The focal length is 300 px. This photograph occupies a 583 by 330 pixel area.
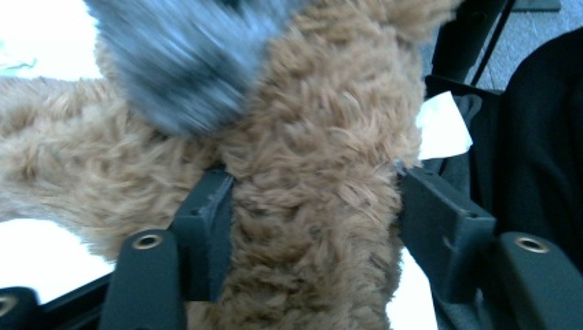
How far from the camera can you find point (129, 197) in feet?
0.318

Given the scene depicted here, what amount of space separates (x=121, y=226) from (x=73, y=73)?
210 mm

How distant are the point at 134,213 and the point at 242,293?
4.4cm

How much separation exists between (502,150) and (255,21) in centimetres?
26.8

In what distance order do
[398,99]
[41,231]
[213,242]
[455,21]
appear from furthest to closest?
[455,21], [41,231], [398,99], [213,242]

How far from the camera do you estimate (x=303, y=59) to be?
96mm

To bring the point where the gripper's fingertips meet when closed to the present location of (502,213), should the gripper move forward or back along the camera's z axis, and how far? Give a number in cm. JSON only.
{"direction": "forward", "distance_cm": 13.3}

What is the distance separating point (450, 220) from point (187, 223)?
0.060m

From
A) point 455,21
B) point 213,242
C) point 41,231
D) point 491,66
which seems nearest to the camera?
point 213,242

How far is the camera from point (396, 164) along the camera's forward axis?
0.092 m

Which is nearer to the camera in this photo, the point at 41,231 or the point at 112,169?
the point at 112,169

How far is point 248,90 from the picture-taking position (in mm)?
91

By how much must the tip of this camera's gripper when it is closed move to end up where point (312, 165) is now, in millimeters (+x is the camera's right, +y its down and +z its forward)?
(-3, -6, -13)

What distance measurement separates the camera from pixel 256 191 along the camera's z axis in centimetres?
8.6

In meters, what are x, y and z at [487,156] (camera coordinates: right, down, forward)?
(0.182, -0.008, 0.273)

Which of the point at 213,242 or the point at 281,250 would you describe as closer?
the point at 213,242

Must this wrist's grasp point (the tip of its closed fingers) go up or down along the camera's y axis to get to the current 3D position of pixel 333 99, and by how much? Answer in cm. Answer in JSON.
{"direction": "up", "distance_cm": 2.6}

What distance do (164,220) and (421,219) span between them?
0.077 meters

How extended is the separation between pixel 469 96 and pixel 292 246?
349mm

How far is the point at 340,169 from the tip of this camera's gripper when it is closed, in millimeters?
24

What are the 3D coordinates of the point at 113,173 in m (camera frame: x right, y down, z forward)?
(-0.059, 0.003, 0.098)

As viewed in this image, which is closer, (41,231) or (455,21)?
(41,231)

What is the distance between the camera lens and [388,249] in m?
0.093

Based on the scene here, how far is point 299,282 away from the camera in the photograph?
10.3 cm

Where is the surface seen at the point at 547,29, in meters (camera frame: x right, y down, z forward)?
(0.874, -0.458, 1.004)

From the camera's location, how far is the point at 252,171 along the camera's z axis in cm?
8.8

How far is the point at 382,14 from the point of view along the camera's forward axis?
0.087 meters
